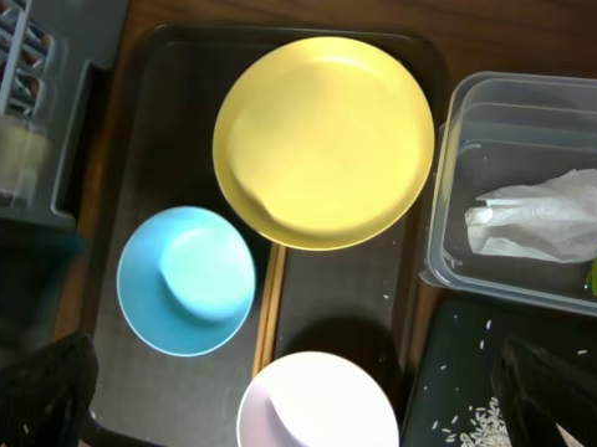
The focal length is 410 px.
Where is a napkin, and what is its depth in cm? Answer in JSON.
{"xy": [586, 211], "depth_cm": 29.4}
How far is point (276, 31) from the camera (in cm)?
37.7
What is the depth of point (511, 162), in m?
0.324
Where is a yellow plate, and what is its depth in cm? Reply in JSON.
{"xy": [325, 140], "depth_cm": 35.8}
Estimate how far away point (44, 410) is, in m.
0.078
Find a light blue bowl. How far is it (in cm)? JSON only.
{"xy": [188, 279], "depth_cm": 36.9}
